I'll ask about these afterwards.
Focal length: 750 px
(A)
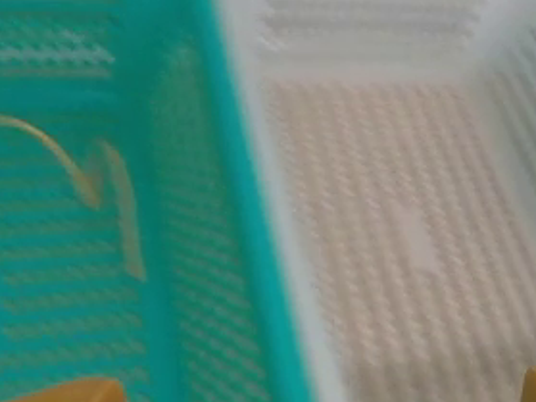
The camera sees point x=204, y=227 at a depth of 393 millimeters.
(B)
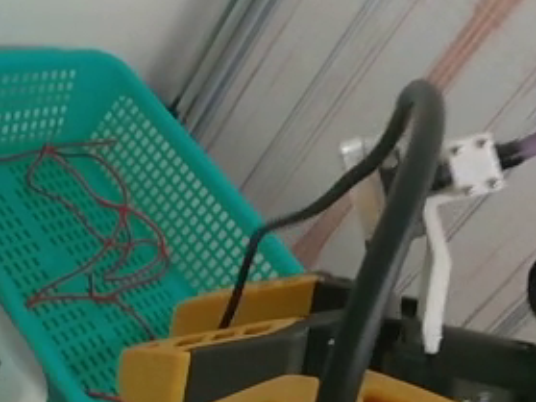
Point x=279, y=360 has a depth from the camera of 231 millimeters.
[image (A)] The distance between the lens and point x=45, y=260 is 421 millimeters.
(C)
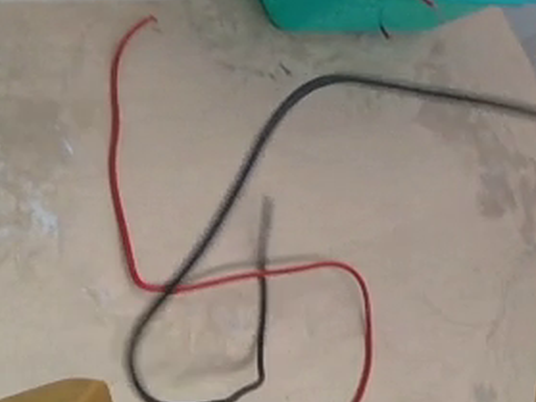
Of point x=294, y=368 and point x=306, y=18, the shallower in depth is point x=294, y=368.
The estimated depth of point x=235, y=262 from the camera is 422 millimeters.
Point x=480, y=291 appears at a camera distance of 545 millimeters.
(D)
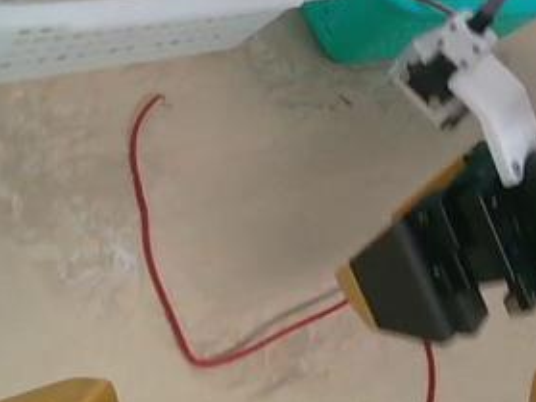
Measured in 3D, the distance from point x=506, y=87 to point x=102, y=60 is 237 millimeters.
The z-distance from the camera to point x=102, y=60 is 444 millimeters.
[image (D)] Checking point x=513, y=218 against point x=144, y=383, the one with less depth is point x=513, y=218.
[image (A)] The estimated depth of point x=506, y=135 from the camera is 552 millimeters.
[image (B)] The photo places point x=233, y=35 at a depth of 925 millimeters.
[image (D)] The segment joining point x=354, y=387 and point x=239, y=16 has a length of 224 millimeters.
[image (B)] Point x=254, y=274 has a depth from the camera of 698 millimeters.
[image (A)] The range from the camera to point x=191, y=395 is 390 millimeters.
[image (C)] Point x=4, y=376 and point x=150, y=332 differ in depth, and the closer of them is point x=4, y=376.
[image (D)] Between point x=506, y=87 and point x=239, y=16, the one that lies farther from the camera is point x=239, y=16.
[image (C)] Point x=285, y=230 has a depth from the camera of 454 millimeters.
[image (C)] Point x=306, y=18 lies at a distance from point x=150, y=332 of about 246 millimeters.
